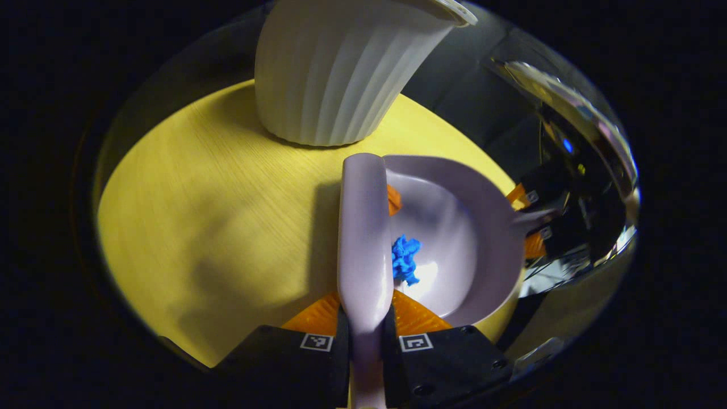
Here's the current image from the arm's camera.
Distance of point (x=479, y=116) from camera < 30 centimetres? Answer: no
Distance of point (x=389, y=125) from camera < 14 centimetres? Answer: no
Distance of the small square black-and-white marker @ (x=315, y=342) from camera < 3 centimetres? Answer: no
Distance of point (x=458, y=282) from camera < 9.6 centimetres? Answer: no
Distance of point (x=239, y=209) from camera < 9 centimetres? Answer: no
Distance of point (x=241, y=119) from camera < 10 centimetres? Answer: no
